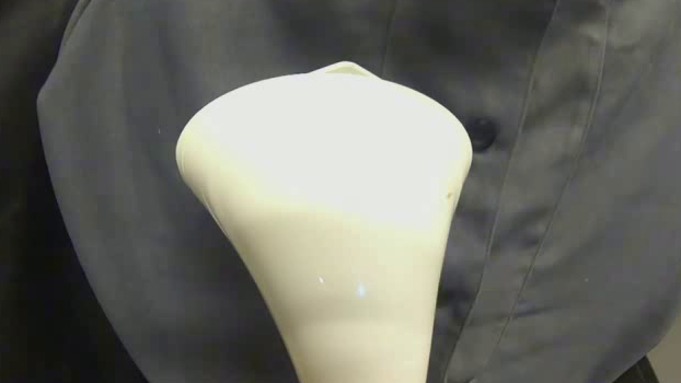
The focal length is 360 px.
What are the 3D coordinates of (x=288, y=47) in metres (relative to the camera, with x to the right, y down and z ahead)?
(-0.024, -0.076, 0.151)

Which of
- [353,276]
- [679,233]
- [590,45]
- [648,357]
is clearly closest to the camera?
[353,276]

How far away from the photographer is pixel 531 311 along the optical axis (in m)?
0.19

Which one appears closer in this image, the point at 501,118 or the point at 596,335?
the point at 501,118

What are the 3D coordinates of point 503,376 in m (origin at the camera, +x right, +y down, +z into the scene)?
(0.125, 0.160, 0.220)

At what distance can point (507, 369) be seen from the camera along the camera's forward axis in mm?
215

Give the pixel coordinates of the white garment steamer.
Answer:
[333,228]

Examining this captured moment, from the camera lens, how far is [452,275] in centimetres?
17.9

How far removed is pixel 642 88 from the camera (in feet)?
0.45

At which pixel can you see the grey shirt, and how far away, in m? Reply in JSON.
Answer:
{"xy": [590, 173], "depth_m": 0.155}

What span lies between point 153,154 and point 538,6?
8.15 inches

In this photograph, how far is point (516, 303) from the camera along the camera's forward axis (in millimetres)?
186

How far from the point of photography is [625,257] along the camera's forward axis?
17.2 centimetres

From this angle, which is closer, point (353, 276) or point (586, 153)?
point (353, 276)

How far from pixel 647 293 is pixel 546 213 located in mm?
132

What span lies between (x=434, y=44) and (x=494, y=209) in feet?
0.31

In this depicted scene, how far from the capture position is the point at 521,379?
0.22m

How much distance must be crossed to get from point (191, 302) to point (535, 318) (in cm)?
21.9

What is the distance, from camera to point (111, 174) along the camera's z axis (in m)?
0.17
